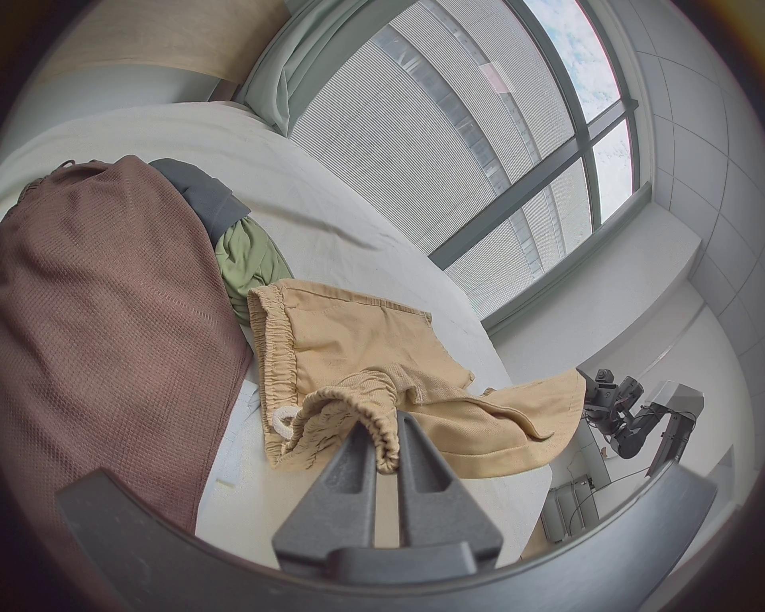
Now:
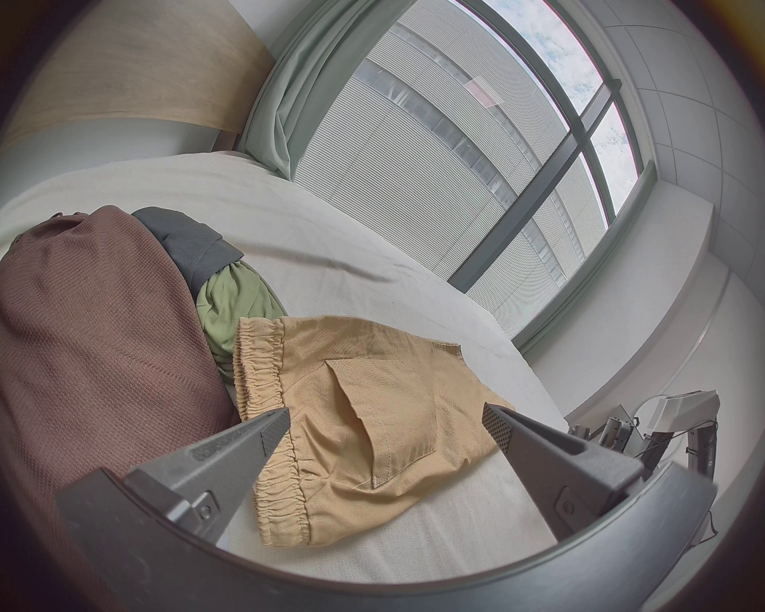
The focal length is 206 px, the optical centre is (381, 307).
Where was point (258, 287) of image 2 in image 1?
[267, 242]
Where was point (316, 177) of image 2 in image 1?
[313, 137]
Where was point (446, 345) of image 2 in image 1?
[420, 313]
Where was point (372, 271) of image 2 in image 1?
[360, 238]
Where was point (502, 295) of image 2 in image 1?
[478, 278]
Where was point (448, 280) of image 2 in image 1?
[429, 255]
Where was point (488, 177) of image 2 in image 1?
[485, 161]
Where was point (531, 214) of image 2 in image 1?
[521, 205]
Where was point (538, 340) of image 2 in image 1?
[507, 325]
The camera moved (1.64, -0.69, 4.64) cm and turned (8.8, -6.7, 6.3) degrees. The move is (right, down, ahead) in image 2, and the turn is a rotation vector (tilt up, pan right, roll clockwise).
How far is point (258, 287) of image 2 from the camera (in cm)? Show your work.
Same point in image 1: (267, 242)
Lens distortion: too large to triangulate
Estimated depth ≈ 20.8 cm
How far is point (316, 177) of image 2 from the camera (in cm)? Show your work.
Same point in image 1: (313, 137)
Lens distortion: too large to triangulate
Estimated depth ≈ 90.7 cm
